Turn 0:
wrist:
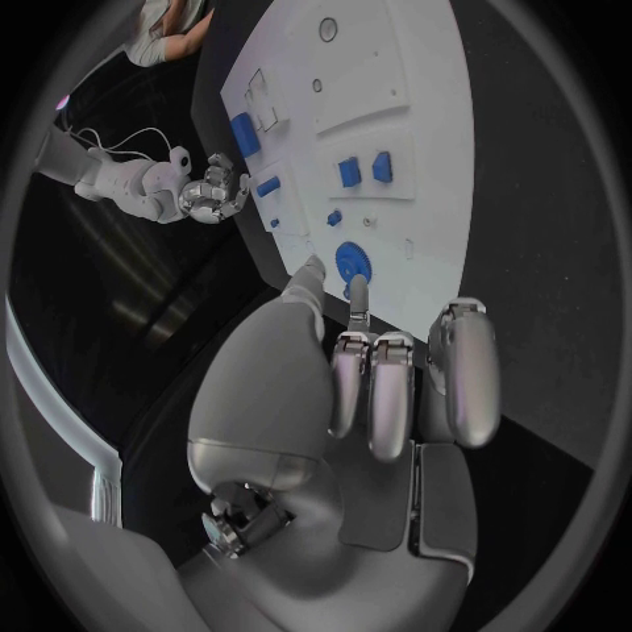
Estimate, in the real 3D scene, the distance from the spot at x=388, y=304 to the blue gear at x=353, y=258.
7.4 cm
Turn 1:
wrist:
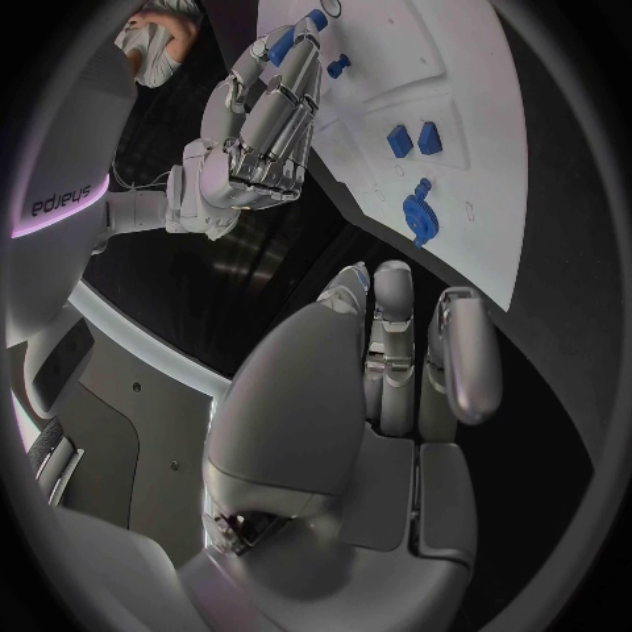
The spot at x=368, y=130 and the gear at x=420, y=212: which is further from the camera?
the gear at x=420, y=212
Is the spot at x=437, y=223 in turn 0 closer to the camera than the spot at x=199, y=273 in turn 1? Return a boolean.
true
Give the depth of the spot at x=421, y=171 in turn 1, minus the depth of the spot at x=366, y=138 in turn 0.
2.2 cm
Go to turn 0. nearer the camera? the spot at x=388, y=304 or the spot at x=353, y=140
the spot at x=353, y=140
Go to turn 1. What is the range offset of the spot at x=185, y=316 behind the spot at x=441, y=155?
91.9 cm
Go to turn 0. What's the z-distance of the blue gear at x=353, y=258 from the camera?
23.0 cm
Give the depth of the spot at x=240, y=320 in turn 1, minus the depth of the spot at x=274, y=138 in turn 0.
86.0 cm
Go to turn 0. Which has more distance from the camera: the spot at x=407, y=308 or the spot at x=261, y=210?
the spot at x=261, y=210
